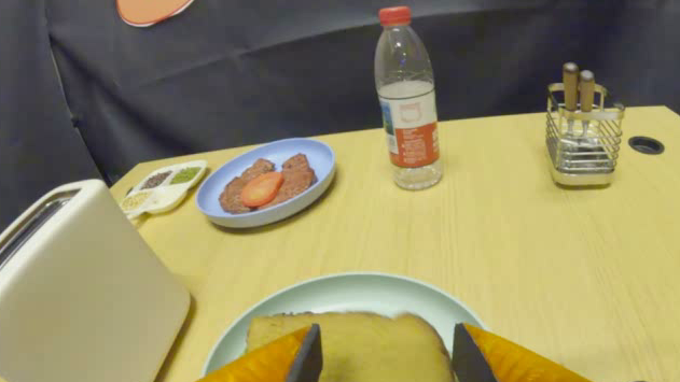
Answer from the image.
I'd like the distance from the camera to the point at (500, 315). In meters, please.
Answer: approximately 0.23 meters
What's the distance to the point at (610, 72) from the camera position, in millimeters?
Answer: approximately 545 millimeters
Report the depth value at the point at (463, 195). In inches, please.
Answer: approximately 15 inches
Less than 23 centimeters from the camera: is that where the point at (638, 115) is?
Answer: no
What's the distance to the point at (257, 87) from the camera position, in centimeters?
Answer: approximately 72 centimeters
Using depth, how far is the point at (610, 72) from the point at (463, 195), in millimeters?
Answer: approximately 561 millimeters
